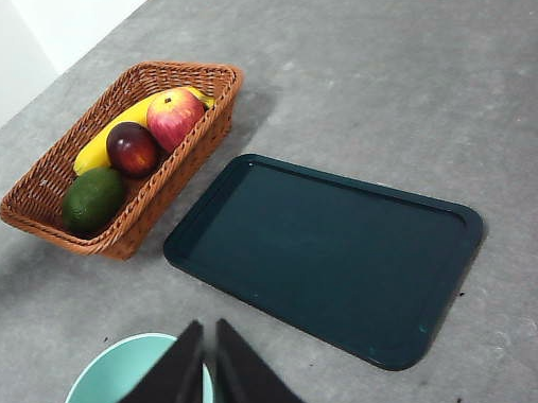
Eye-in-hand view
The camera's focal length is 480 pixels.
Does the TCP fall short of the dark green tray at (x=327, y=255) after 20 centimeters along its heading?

yes

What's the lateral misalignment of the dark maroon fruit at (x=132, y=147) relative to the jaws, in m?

About 0.085 meters to the left.

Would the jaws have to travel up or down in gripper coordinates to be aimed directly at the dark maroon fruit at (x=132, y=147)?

It's down.

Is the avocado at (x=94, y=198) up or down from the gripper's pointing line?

It's down.

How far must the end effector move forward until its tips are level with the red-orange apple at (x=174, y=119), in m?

The red-orange apple at (x=174, y=119) is 0.439 meters ahead.

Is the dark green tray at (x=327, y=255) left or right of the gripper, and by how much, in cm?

Looks like 10.8 centimeters to the right.

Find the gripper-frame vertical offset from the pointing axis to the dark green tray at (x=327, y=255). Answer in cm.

Move the gripper 11.2 centimeters down.

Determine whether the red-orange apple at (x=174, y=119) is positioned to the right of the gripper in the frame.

no

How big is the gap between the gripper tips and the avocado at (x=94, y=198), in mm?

415 millimeters from the fingertips.

